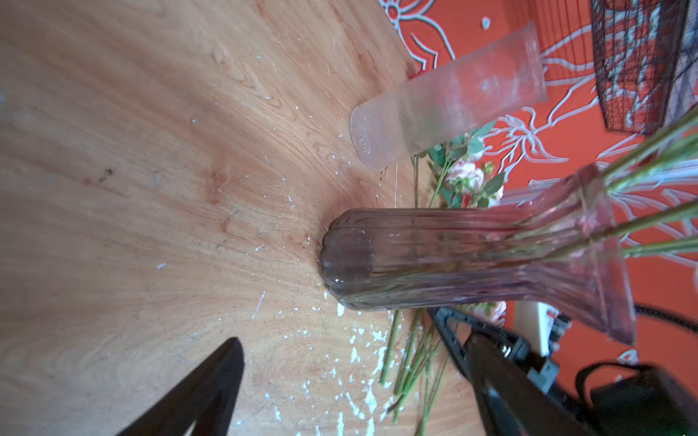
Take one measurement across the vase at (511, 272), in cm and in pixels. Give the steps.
Physical span: about 20.0 cm
Edge pixels: (342, 304), (621, 252)
Span in the image = sqrt((621 - 342)^2 + (304 - 252)^2) = 284 px
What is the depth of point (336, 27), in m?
0.330
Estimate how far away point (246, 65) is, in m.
0.223
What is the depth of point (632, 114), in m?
0.544
